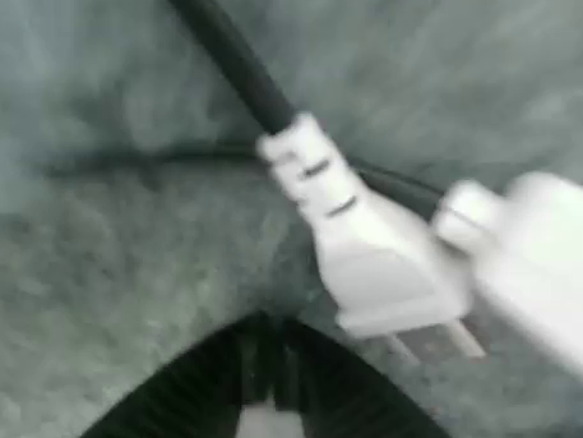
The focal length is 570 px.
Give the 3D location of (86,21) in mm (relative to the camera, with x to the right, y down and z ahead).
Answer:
(-28, -27, 80)

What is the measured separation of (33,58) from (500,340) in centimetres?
9.1

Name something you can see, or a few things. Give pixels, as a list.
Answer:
- black cord (209, 30)
- white plug (378, 262)

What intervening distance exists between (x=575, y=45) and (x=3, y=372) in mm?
122

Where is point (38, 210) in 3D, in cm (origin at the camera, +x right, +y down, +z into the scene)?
(-4.2, -0.1, 9.8)

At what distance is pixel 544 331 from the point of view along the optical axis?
7.7 centimetres

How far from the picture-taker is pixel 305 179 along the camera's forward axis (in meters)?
0.085

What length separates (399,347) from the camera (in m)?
0.106

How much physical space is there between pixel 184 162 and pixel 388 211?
0.032m

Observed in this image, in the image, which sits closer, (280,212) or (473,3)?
(473,3)

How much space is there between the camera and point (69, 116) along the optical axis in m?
0.088

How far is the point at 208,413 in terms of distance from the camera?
10.1 centimetres

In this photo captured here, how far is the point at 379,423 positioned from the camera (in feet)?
0.315

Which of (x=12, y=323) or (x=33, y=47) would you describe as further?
(x=12, y=323)

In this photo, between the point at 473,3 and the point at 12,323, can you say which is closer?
the point at 473,3

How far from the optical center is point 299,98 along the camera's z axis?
0.083 meters

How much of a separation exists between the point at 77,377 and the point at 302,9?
89mm

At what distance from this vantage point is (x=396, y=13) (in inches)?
2.97
